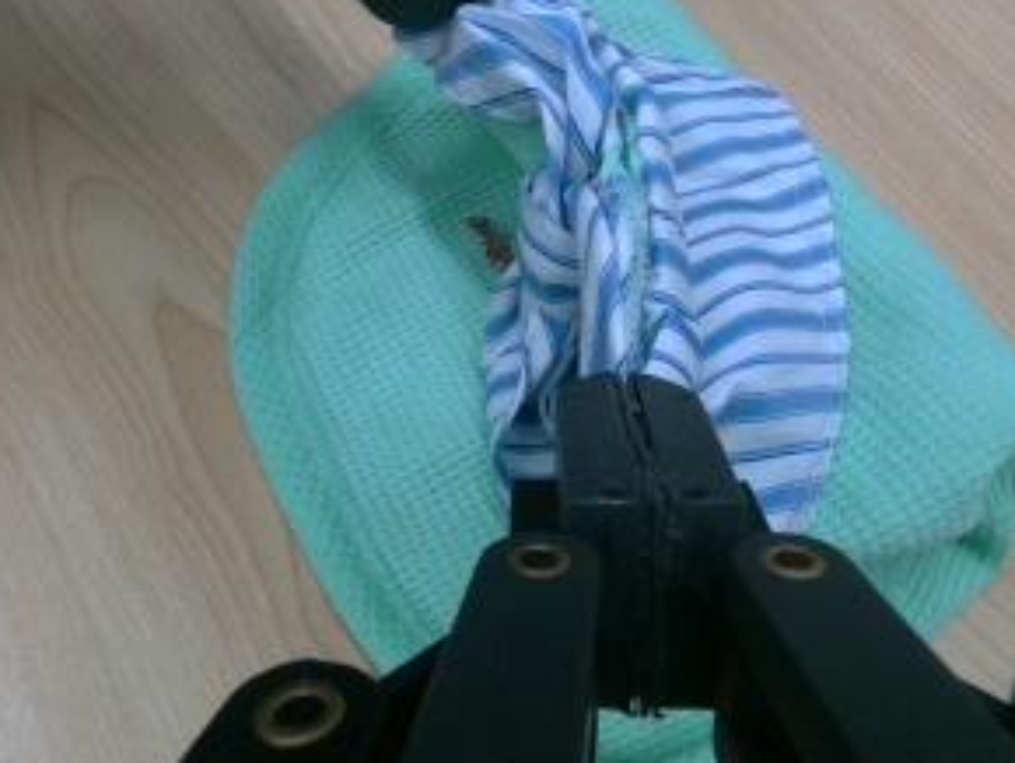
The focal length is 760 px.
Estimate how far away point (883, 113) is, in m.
0.20
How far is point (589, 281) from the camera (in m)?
0.11
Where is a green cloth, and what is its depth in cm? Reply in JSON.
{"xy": [362, 278], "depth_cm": 17.4}
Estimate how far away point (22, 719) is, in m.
0.14
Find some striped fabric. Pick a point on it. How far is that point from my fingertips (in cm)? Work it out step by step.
Where the fingertips would meet: at (615, 432), depth ~ 11.2 cm
Striped fabric: at (673, 281), depth ~ 11.5 cm
Forward = object depth - fingertip depth = 11.5 - 11.2 = 0.3 cm
Right of the fingertips ~ 0.9 cm
Down from the fingertips ~ -2.2 cm
Distance = sqrt(forward**2 + right**2 + down**2) = sqrt(0.3**2 + 0.9**2 + (-2.2)**2) = 2.4 cm
